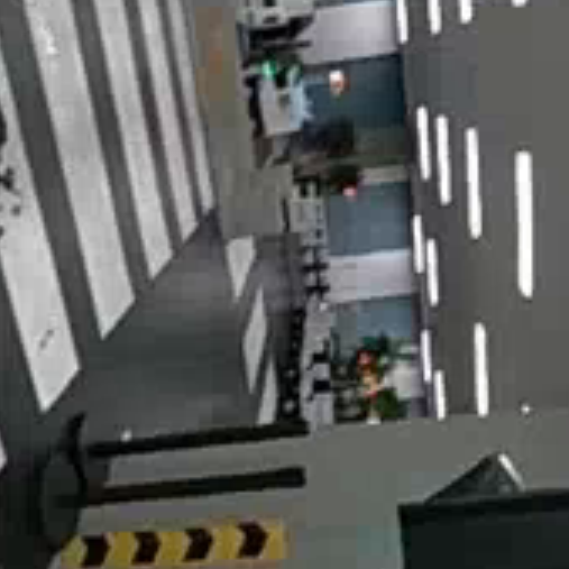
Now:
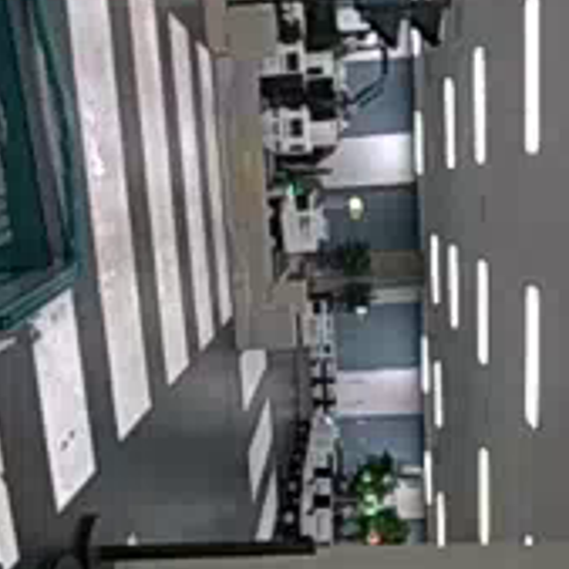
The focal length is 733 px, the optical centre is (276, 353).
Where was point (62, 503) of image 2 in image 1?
[46, 404]
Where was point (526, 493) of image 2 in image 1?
[523, 364]
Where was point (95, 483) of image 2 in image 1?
[80, 381]
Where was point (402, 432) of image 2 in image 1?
[399, 313]
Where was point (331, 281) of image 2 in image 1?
[317, 163]
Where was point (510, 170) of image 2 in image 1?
[497, 26]
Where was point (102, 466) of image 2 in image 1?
[86, 364]
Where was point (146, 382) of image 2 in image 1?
[126, 277]
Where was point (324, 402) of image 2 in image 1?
[318, 289]
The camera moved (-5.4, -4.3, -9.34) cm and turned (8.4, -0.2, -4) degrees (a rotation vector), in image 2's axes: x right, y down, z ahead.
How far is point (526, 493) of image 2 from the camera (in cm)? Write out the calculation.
Same point in image 1: (523, 364)
Lens distortion: small
Without the rotation = (523, 364) rotated by (-8.4, 0.2, 4) degrees = (524, 490)
Parallax in y = 490 - 493 = -3 px, too small to triangulate
Estimated depth ≈ 689.2 cm
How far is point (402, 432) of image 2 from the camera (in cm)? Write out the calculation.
Same point in image 1: (399, 313)
Lens distortion: small
Without the rotation = (399, 313) rotated by (-8.4, 0.2, 4) degrees = (401, 429)
Parallax in y = 429 - 432 = -3 px, too small to triangulate
Estimated depth ≈ 1218.5 cm
